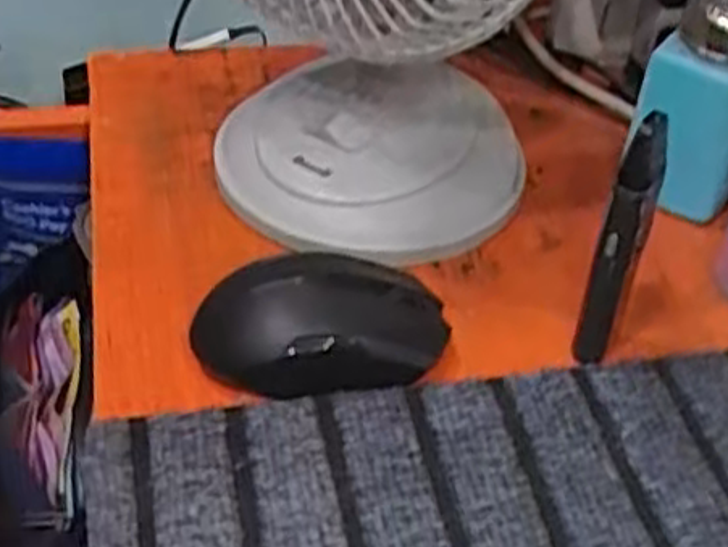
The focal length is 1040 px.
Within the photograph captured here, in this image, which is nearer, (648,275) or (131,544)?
(131,544)

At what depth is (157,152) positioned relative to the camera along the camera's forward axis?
56.0cm

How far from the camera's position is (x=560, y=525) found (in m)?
0.37

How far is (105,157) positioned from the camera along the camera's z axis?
1.843 feet

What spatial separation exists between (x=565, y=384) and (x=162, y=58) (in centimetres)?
35.5

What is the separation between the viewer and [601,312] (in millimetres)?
418

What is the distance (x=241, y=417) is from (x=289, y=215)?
120mm

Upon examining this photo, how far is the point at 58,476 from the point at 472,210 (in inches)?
9.51

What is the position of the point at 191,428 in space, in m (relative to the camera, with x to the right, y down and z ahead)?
(-0.066, 0.059, 0.396)

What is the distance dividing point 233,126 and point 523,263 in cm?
17.7

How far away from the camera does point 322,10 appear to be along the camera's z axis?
0.48m

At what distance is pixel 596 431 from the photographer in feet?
1.32

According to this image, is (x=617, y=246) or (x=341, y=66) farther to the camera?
(x=341, y=66)

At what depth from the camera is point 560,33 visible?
63.7 cm

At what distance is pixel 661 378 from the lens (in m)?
0.42

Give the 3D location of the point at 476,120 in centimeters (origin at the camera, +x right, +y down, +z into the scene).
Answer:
(5.7, -7.7, 52.5)

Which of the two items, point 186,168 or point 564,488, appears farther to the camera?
point 186,168

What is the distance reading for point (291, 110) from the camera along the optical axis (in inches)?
21.21

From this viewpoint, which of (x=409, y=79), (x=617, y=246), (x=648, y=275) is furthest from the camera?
(x=409, y=79)

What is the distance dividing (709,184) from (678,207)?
0.059ft

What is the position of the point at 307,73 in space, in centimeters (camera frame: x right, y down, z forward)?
(-3.1, -10.9, 57.0)

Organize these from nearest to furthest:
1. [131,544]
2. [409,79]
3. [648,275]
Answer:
[131,544], [648,275], [409,79]

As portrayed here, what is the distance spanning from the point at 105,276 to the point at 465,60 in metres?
0.26
